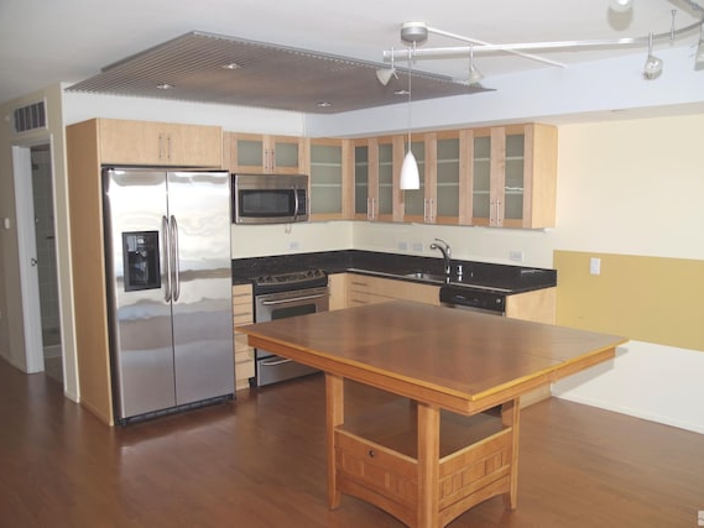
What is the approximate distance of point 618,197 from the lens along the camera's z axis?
4474 mm

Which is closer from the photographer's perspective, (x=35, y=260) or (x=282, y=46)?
(x=282, y=46)

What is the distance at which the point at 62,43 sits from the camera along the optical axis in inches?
134

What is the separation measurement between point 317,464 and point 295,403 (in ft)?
3.71

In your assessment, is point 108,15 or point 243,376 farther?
point 243,376

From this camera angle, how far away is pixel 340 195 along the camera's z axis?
5992 mm

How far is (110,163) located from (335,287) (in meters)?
2.37

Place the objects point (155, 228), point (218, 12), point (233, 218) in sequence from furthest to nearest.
1. point (233, 218)
2. point (155, 228)
3. point (218, 12)

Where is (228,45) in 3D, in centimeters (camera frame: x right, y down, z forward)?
(-63, -112, 311)

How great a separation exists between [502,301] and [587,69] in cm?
170

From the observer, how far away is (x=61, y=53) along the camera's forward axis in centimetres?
363

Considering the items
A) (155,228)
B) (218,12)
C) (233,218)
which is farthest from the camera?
(233,218)

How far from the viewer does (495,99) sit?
14.5 ft

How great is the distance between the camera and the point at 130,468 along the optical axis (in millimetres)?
3766

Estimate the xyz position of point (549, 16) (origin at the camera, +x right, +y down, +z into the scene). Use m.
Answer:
(0.96, -1.19, 2.90)

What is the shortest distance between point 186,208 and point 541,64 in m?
2.70

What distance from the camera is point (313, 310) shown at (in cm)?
561

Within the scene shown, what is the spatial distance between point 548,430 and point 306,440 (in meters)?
1.70

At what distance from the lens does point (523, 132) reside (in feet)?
15.0

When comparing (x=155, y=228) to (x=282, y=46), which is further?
(x=155, y=228)

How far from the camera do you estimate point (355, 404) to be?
15.7 ft

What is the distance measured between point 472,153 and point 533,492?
2.68 metres

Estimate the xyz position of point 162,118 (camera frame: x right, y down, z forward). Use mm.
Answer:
(-1580, -1219, 5079)
